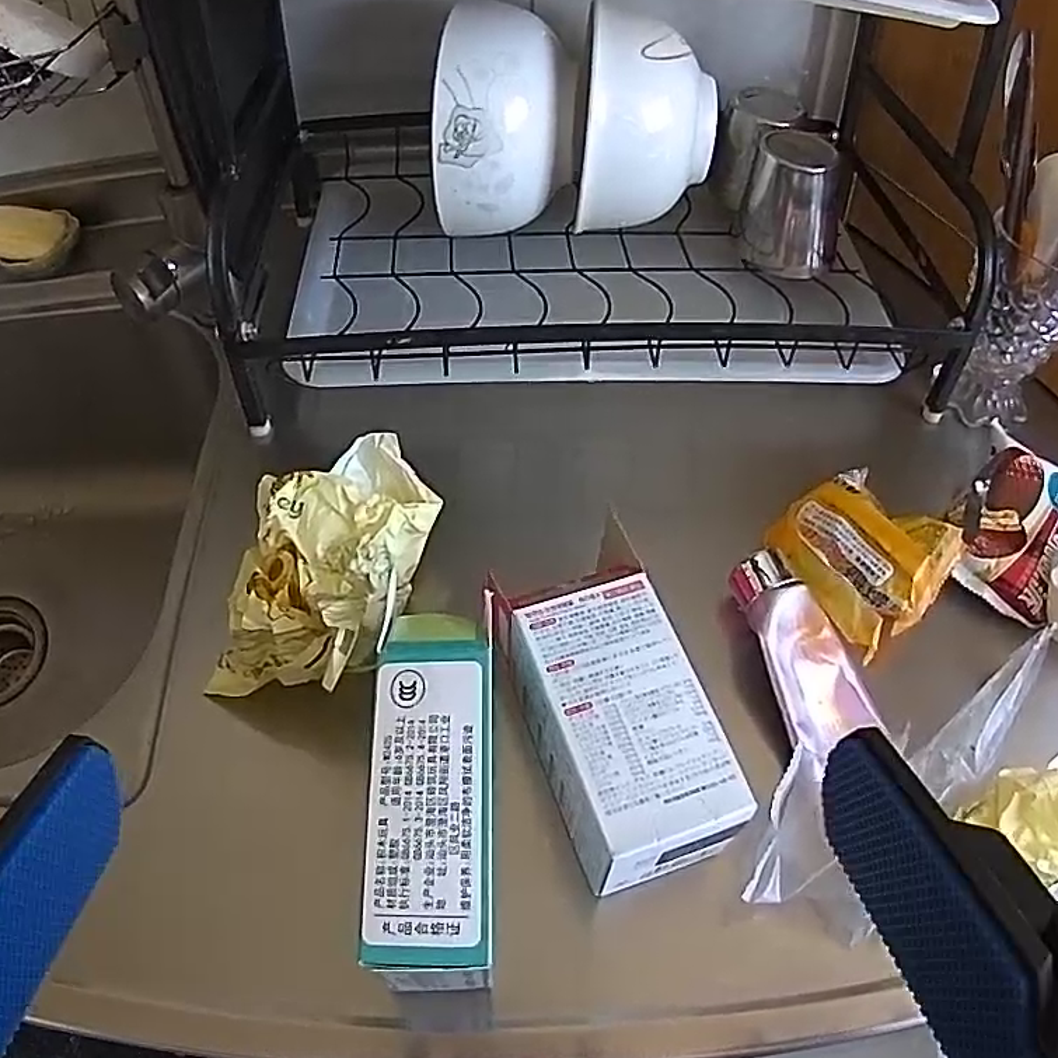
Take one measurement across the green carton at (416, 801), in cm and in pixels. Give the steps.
Real span ≈ 4.1 cm
Edge pixels: (369, 801), (492, 801)
Span in the image = 492 - 369 = 123 px
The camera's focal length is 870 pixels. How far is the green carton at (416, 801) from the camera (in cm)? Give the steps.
Depth = focal length * real span / span in the image = 870 * 4.1 / 123 = 29.0 cm
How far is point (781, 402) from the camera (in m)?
0.49
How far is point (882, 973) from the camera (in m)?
0.29
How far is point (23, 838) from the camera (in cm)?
8.4
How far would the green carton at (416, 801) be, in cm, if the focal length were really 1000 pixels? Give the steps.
Depth = focal length * real span / span in the image = 1000 * 4.1 / 123 = 33.3 cm
